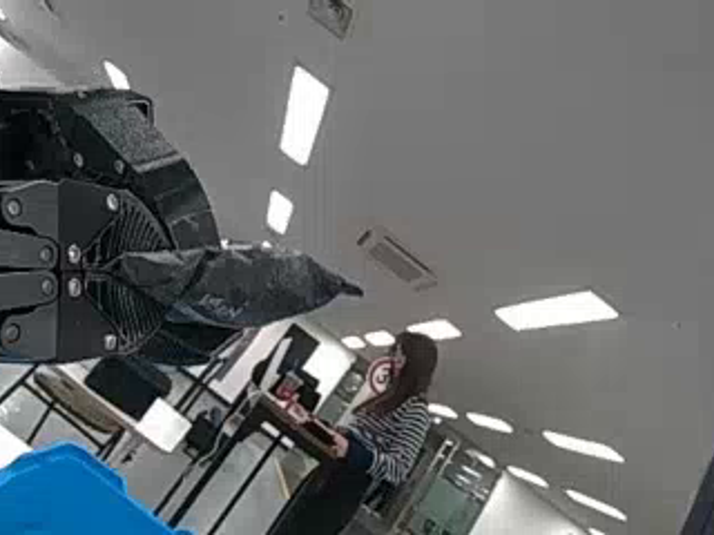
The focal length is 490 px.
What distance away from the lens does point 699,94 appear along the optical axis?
183.2 cm

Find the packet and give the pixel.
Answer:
(273, 279)

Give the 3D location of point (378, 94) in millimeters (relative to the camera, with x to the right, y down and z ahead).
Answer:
(121, -1033, 2896)

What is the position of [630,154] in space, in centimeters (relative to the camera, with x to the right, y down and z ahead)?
(121.0, -50.3, 223.2)

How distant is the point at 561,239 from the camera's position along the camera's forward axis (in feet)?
9.955

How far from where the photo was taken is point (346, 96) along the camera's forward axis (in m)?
3.079

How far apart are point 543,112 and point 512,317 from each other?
224.1 centimetres

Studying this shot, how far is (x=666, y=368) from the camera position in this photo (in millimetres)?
3514

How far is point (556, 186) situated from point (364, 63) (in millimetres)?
1254

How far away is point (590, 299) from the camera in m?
3.372

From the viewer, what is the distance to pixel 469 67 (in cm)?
233.4

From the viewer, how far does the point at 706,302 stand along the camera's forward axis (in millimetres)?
2738

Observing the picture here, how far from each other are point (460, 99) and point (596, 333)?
7.090 feet

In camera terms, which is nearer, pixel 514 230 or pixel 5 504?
pixel 5 504

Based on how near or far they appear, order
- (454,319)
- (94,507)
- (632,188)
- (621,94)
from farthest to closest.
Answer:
(454,319)
(632,188)
(621,94)
(94,507)

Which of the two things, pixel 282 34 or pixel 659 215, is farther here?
pixel 282 34

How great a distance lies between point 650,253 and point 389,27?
180.6cm

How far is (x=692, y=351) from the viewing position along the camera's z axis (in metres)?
3.173
